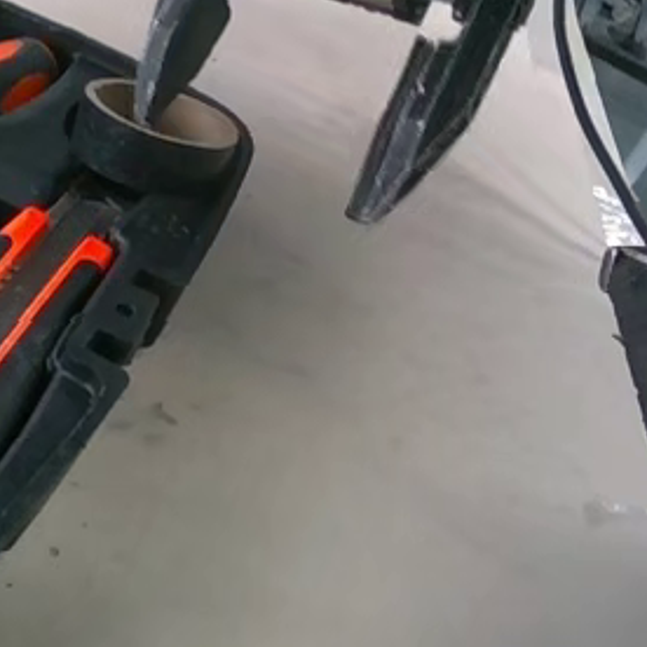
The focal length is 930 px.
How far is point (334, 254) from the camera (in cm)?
32.3
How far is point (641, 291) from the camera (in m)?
0.09
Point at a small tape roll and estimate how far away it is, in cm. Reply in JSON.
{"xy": [186, 151], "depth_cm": 27.6}
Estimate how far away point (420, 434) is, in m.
0.27
